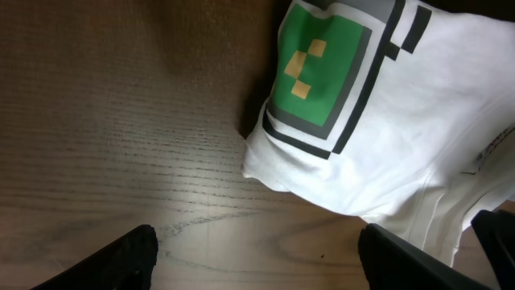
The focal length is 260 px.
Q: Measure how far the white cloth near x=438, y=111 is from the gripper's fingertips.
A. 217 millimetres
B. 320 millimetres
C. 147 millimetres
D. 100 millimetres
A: C.
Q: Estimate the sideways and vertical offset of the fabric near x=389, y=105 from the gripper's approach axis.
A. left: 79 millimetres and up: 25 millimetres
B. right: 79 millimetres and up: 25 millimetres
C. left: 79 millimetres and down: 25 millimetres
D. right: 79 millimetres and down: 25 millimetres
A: B.
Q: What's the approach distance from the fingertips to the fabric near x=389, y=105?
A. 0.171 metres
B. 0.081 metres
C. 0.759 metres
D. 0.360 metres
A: B.
